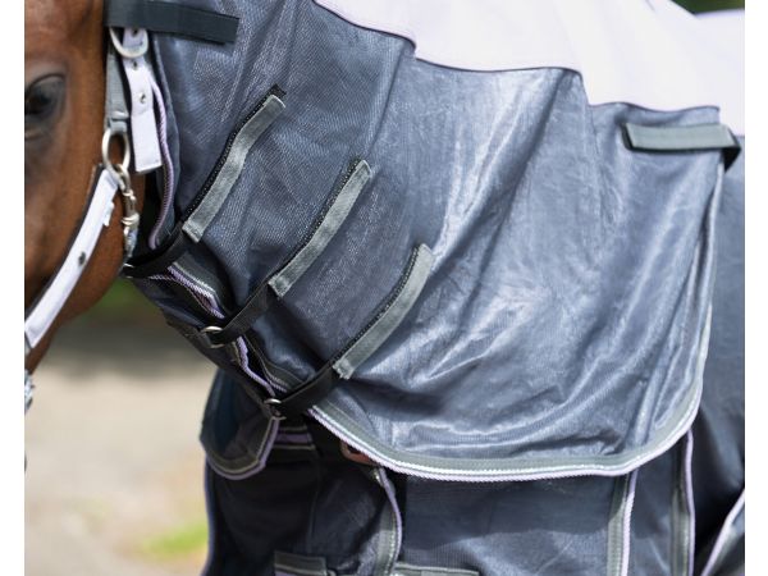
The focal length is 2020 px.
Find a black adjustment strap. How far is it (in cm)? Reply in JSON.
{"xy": [297, 256], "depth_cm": 206.3}
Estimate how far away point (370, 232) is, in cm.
211.8
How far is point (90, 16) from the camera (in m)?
1.823
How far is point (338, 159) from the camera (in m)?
2.078
